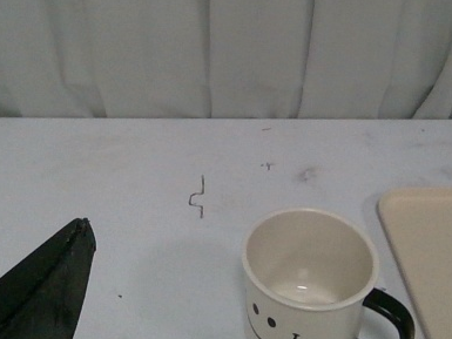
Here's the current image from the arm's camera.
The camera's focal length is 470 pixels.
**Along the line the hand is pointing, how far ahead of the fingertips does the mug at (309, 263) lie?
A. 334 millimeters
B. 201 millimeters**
B.

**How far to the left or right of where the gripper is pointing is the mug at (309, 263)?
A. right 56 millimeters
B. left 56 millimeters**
A.

